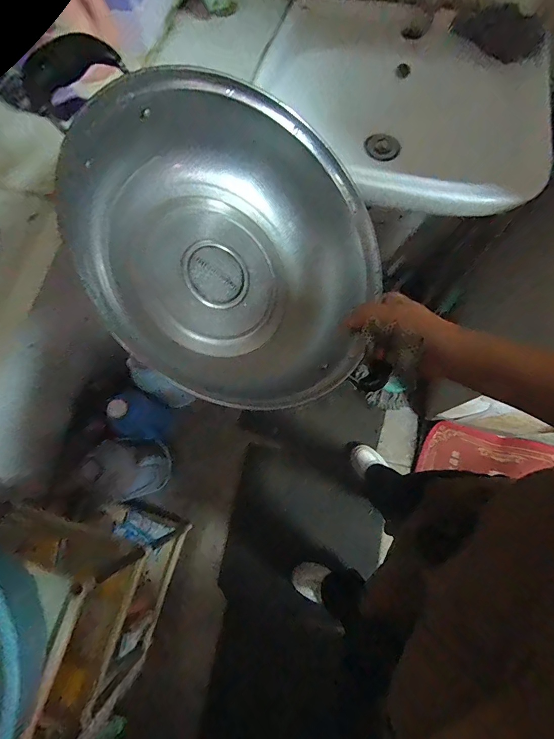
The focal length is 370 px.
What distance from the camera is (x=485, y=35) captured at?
0.607 meters

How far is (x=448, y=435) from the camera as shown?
1.239m

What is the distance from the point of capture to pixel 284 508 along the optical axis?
126.3 centimetres

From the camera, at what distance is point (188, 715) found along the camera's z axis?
1.088 m

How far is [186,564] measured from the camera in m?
1.171

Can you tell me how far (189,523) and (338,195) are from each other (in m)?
1.127

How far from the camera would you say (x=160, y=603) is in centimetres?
112.1

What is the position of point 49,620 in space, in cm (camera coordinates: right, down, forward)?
(-34.1, 37.7, 55.3)

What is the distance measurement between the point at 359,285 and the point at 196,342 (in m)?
0.169

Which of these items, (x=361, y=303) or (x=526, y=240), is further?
(x=526, y=240)

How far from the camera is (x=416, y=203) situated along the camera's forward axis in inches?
21.35

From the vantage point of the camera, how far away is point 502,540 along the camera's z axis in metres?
0.210

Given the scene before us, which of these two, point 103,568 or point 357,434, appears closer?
point 103,568

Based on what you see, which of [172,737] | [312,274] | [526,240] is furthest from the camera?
[172,737]

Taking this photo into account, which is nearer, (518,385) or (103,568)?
(518,385)

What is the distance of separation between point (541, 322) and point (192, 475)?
3.652 ft

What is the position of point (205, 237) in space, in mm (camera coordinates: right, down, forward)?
(-70, -130, 361)

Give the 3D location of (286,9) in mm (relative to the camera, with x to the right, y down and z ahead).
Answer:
(17, -635, 650)

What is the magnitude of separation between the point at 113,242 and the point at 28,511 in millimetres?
837

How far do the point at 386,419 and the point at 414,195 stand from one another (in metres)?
0.876

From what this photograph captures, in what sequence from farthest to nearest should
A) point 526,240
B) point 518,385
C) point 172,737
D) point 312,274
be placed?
point 172,737, point 526,240, point 312,274, point 518,385

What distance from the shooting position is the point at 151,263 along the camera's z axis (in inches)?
12.77

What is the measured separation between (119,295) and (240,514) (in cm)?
110.0
